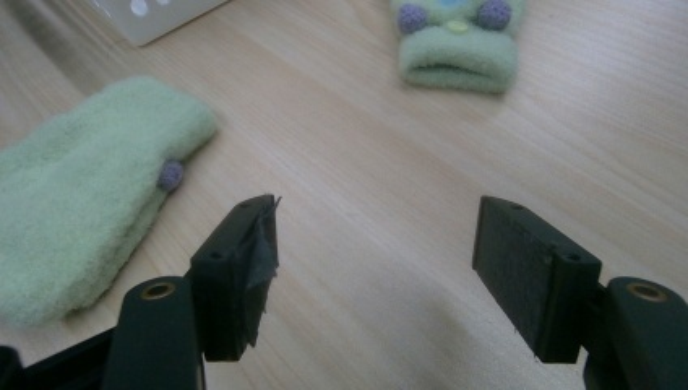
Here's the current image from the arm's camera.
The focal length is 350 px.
depth of the point at (x=378, y=239) Its depth is about 14.0 cm.
which is deeper the point at (x=557, y=187) or the point at (x=659, y=320) The point at (x=557, y=187) is deeper.
Distance of the point at (x=404, y=82) from the lens? 18.6 cm from the camera.
Depth to the point at (x=419, y=91), please. About 18.2 cm from the camera.
what depth is the point at (x=93, y=329) at The depth is 12.9 cm.
